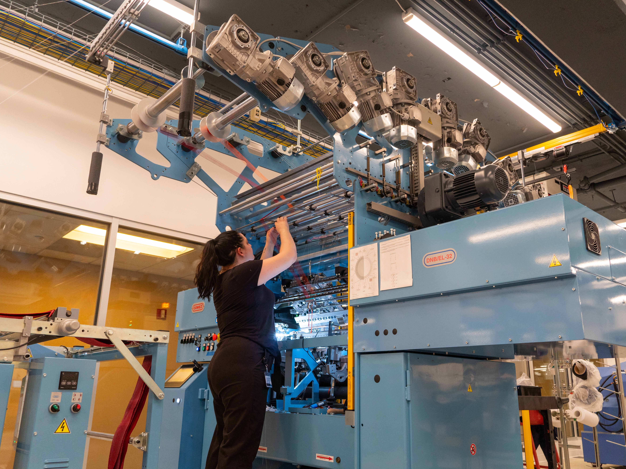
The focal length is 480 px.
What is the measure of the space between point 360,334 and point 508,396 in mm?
1024

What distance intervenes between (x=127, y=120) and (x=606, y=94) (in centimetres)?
438

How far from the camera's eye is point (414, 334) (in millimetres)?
2288

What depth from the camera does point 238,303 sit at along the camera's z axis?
258 centimetres

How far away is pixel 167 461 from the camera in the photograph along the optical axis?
10.6 ft

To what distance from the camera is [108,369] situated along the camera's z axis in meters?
4.92

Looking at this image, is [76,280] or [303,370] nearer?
[303,370]

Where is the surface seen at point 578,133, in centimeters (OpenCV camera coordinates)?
(334, -127, 597)

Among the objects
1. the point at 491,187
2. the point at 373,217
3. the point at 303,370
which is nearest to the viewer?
the point at 491,187

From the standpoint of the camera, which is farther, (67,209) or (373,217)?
(67,209)

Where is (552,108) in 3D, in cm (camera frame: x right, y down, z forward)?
(287, -152, 568)

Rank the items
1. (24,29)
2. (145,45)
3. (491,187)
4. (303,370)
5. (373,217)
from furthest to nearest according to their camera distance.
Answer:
(145,45) > (24,29) > (303,370) > (373,217) > (491,187)

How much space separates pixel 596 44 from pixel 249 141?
2943mm

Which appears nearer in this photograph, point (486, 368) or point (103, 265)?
point (486, 368)

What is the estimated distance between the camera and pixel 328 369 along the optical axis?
3.42 m

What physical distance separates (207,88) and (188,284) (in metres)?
2.39

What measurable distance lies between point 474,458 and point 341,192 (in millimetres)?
1656

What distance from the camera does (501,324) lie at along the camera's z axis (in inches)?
78.6

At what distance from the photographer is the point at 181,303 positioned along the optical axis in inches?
167

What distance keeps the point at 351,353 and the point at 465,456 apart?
0.76 m

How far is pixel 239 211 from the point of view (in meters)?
3.89

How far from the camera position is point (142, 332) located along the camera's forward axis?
2.95 metres

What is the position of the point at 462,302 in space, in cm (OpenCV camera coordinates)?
(68, 31, 214)
